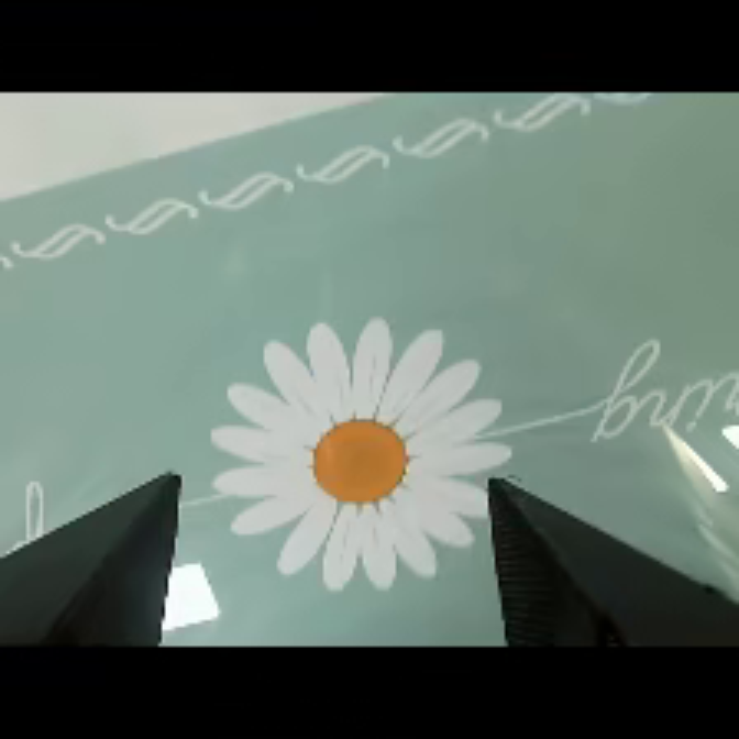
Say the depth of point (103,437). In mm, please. Approx. 312 mm
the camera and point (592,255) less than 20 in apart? Yes
